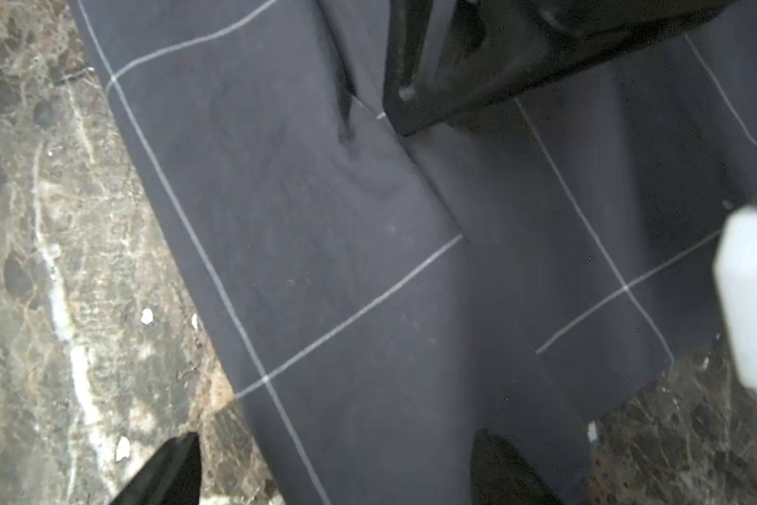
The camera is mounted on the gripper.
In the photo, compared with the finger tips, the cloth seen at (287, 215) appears higher.
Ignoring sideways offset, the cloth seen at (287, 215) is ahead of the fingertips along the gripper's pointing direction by 5.6 cm.
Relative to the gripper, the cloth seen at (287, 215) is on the left.
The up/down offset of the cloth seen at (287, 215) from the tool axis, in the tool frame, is 2.6 cm up.
